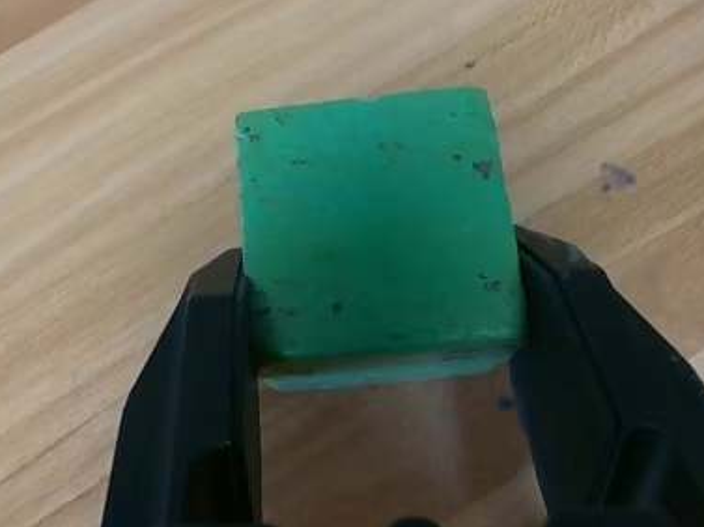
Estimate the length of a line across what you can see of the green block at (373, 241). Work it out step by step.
Actual size ≈ 3.9 cm
Opposite edges: (244, 256), (512, 225)
Size in pixels = sqrt((512 - 244)^2 + (256 - 225)^2) = 270 px
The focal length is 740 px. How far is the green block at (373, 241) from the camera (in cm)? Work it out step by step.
Distance from the camera = focal length * actual size / size in pixels = 740 * 3.9 / 270 = 10.7 cm
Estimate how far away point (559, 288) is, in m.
0.098
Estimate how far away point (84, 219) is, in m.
0.156
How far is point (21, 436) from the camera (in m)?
0.143
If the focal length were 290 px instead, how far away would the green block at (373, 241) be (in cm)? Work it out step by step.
Distance from the camera = focal length * actual size / size in pixels = 290 * 3.9 / 270 = 4.2 cm
